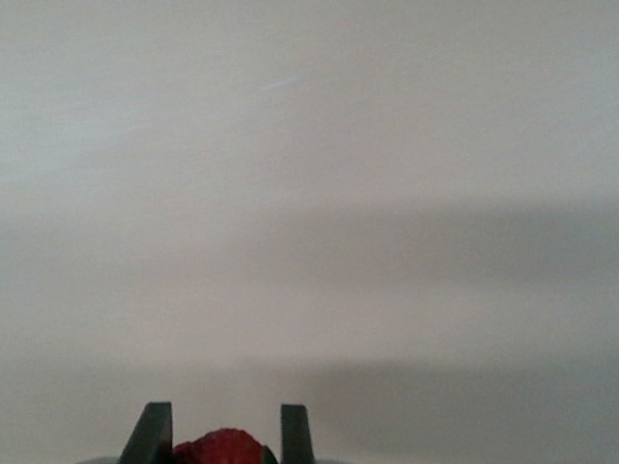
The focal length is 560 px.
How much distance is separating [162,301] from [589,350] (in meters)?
0.167

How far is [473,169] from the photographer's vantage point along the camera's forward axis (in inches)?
8.40

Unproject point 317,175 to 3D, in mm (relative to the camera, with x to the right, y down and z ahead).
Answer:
(3, -21, 214)

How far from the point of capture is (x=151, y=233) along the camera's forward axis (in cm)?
21.7

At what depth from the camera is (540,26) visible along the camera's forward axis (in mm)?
207

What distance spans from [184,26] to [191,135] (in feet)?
0.132

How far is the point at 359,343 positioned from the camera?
0.222m

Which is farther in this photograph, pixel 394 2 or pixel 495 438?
pixel 495 438

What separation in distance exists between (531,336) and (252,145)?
0.130 meters

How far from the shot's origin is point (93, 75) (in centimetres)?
20.9

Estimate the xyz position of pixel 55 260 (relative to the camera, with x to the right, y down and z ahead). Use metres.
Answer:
(-0.103, 0.012, 0.219)

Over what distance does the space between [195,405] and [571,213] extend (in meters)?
0.164

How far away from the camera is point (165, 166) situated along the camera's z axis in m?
0.214

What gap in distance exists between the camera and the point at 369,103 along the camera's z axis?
8.29 inches

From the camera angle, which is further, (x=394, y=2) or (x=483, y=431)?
(x=483, y=431)

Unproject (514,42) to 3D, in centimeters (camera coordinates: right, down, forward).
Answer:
(7.3, -6.8, 20.7)

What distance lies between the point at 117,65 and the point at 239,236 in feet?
0.263

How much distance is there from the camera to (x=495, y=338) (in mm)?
222

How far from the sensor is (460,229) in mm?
216
